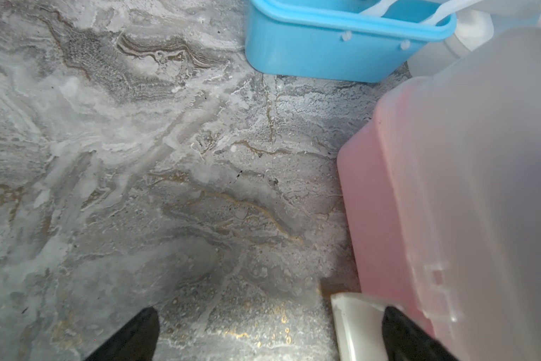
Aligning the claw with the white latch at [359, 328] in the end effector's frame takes 5.7 cm right and 7.1 cm down.
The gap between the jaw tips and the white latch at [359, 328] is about 9.6 cm.
